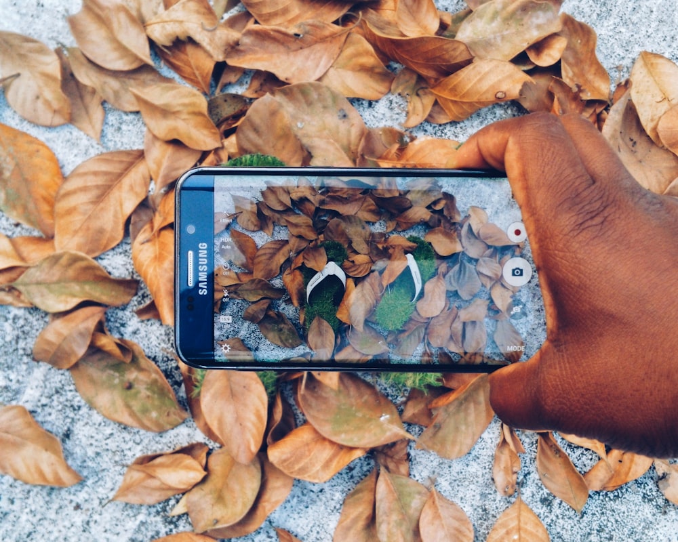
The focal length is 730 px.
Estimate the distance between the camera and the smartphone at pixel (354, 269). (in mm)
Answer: ~260 mm
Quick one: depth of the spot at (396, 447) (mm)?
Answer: ~284 mm
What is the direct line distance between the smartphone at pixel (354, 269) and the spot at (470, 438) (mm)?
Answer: ~81 mm
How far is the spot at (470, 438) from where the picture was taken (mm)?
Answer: ~280 mm
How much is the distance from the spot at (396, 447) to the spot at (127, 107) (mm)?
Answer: ~170 mm
